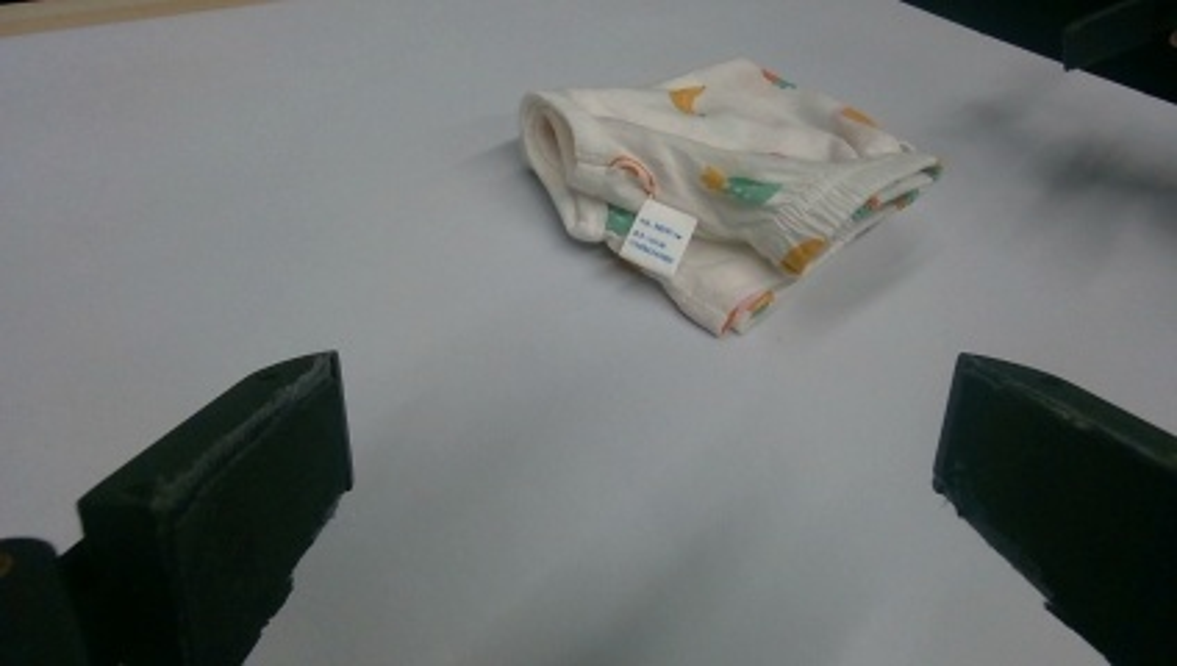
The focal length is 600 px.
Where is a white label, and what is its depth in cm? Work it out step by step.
Pixel: (659, 231)
Edges: (634, 227), (684, 250)
Span in the image = sqrt((684 - 634)**2 + (250 - 227)**2) = 55 px
Real span ~ 2.0 cm
Distance = focal length * real span / span in the image = 600 * 2.0 / 55 = 21.8 cm
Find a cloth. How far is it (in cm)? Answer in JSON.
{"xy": [625, 140], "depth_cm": 22.2}
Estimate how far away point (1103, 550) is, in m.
0.07
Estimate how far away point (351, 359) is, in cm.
17.9
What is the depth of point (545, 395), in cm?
17.9
